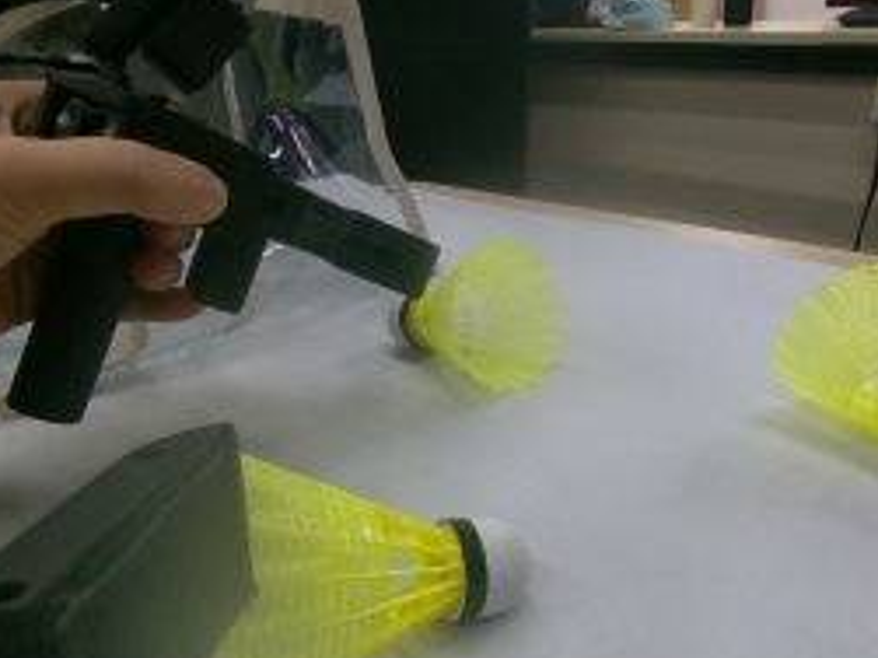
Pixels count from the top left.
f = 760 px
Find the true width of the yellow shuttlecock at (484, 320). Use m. Something like 0.059 metres.
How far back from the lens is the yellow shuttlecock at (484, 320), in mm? Its depth is about 348 millimetres.
